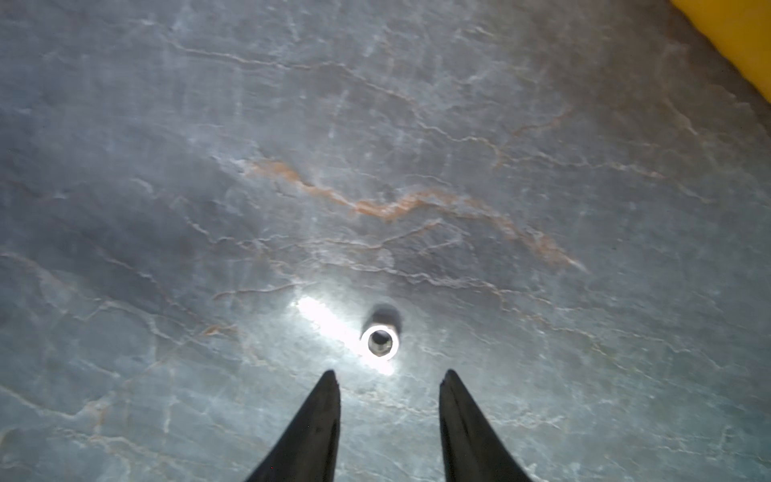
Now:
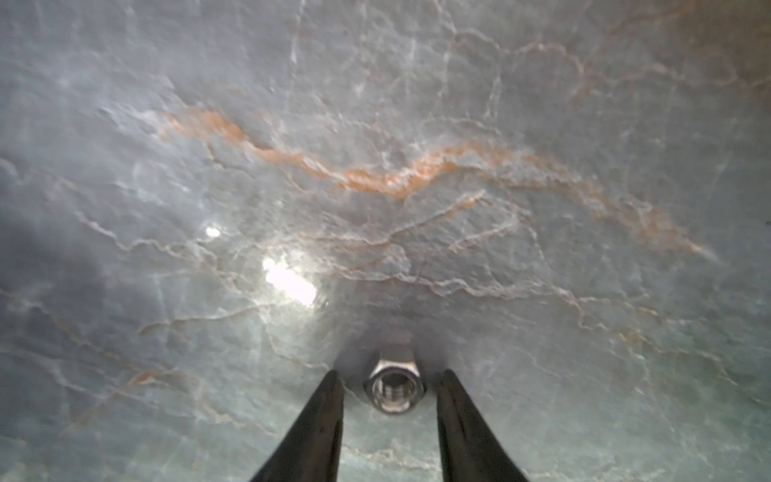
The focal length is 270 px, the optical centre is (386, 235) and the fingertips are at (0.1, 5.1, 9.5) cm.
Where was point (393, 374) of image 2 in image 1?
[380, 335]
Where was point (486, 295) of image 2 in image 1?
[442, 284]
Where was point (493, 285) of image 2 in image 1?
[446, 278]
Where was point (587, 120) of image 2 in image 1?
[501, 181]
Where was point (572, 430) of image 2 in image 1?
[498, 383]
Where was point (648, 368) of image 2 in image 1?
[547, 340]
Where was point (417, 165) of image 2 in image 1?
[400, 201]
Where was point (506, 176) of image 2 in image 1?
[454, 211]
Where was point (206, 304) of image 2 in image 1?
[260, 281]
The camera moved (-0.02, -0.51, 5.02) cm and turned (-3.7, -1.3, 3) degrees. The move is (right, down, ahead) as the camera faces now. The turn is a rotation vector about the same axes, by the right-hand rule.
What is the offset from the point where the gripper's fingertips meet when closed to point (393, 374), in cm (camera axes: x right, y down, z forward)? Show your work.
Same point in image 1: (380, 335)
Lens distortion: small
Corrected for the turn = (380, 335) rotated by (3.7, 1.3, -3) degrees = (391, 316)
Parallax in y = 316 − 374 = -58 px
Pixels from centre = 316 − 235 = 81 px
Depth = (focal length × move down − pixels from centre × move ahead) / parallax = (270 × (-0.51) − 81 × 5.02) / (-58) = (-137.7 − 406.62) / (-58) = -544.32 / (-58) = 9.4 cm
Right of the camera ≈ 0.2 cm
Down from the camera ≈ 4.5 cm
From the fingertips = (right, down, depth) − fingertips = (0.2, 4.5, 9.4) − (0.1, 5.1, 9.5) = (0.1, -0.6, -0.1) cm
Between the fingers? yes
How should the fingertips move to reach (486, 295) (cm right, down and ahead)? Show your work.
Same point in image 1: (442, 284)
Lens distortion: small
Corrected for the turn = (442, 284) rotated by (3.7, 1.3, -3) degrees = (450, 263)
Parallax in x = 450 − 486 = -36 px
Pixels from centre = 450 − 386 = 64 px
Depth = (focal length × move right − pixels from centre × move ahead) / parallax = (270 × (-0.02) − 64 × 5.02) / (-36) = (-5.4 − 321.28) / (-36) = -326.68 / (-36) = 9.1 cm
Right of the camera = (x − centre x) × depth / focal length = (486 − 386) × 9.1 / 270 = 3.4 cm
Down from the camera = (y − centre y) × depth / focal length = (295 − 235) × 9.1 / 270 = 2.0 cm
From the fingertips = (right, down, depth) − fingertips = (3.4, 2.0, 9.1) − (0.1, 5.1, 9.5) = (3.3, -3.1, -0.4) cm
Between the fingers? no
